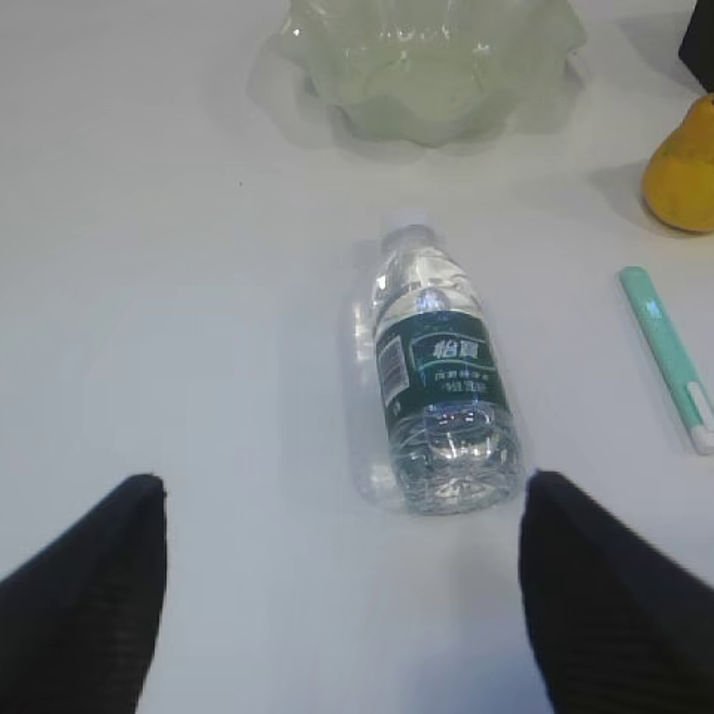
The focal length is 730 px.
Prompt: What planar nudge makes the fingers point straight at the yellow pear at [710, 174]?
Response: 21.7cm to the right and 0.4cm up.

Prompt: What depth does the camera see the yellow pear at [710, 174] at?
Response: 43.0cm.

